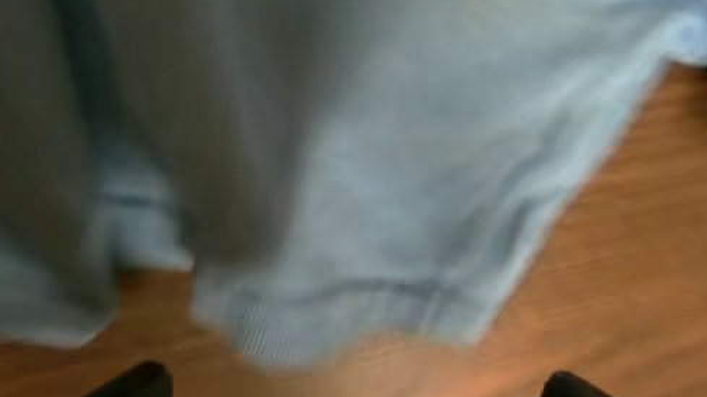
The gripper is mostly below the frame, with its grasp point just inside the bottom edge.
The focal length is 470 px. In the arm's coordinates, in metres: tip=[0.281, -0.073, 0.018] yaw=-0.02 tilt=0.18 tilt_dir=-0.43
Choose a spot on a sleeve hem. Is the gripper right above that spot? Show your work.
Sleeve hem: at (328, 308)
Going straight down, the gripper lands at: (337, 295)
Error right in the image ≈ -0.002 m
Error up in the image ≈ -0.003 m
Image right, in the arm's axes = (cos(yaw), sin(yaw)) = (cos(-0.02), sin(-0.02)) = (1.000, -0.020)
Image up, in the arm's axes = (-sin(yaw), cos(yaw)) = (0.020, 1.000)
Move = error right × image right + error up × image up = -0.002 × (1.000, -0.020) + (-0.003) × (0.020, 1.000) = (-0.002, -0.003) m
Target = tip + move = (0.281, -0.073) + (-0.002, -0.003) = (0.279, -0.076) m
Length of the move = √((-0.002)² + (-0.003)²) = 0.004 m
Lined up (within 0.02 m)? 0.004 < 0.02, so yes
